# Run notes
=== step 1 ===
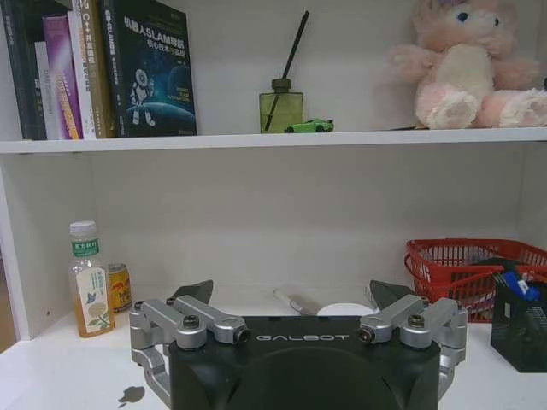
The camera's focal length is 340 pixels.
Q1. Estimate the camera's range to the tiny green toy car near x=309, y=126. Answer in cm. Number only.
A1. 50.1

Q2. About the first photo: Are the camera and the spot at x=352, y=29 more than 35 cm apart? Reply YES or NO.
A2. YES

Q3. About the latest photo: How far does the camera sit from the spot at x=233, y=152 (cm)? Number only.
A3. 74.6

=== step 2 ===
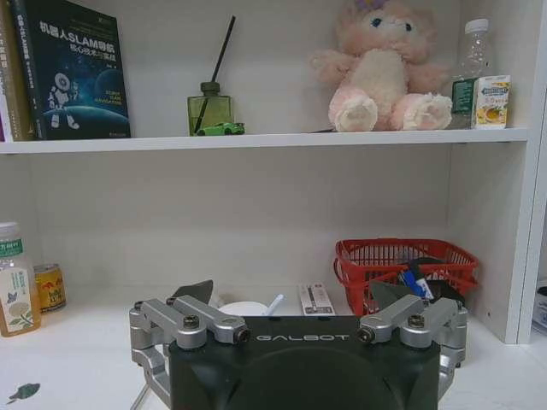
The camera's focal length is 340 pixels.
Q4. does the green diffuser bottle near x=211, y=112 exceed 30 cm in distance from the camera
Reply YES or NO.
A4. YES

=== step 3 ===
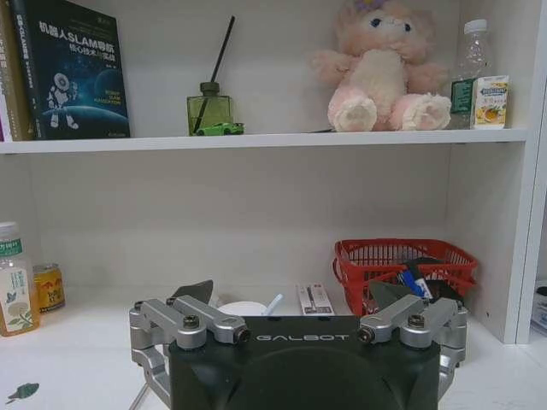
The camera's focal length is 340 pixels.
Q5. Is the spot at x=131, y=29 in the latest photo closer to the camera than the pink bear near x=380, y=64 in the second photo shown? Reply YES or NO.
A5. NO

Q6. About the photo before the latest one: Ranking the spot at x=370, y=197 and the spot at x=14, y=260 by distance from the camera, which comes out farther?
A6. spot at x=370, y=197

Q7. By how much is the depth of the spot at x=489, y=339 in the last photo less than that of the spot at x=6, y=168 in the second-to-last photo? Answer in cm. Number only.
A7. 15.8

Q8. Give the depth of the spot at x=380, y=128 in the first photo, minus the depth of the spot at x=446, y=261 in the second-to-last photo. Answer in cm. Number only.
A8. -17.4

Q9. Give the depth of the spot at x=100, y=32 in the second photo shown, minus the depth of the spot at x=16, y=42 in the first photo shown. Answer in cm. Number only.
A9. 12.0

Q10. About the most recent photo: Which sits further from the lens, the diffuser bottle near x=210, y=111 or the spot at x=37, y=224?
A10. spot at x=37, y=224

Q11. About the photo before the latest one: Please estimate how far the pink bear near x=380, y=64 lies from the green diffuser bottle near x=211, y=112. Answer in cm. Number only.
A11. 34.0

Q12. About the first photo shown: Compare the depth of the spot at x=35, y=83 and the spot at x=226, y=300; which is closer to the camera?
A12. spot at x=35, y=83

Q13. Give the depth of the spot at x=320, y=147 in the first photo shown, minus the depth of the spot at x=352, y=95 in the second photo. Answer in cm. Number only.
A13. 19.6

